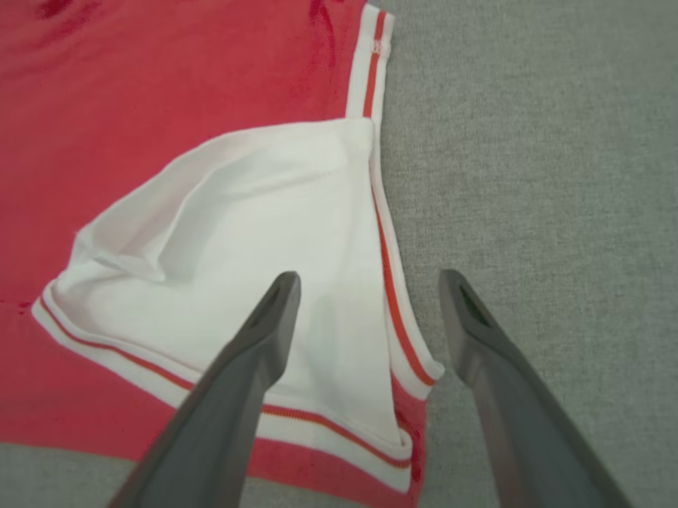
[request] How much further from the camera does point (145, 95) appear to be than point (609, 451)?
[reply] 54 mm.
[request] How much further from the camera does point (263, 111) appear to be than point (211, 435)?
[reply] 96 mm.
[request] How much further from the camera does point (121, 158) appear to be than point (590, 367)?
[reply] 42 mm.
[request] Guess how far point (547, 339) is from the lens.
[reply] 123 mm.
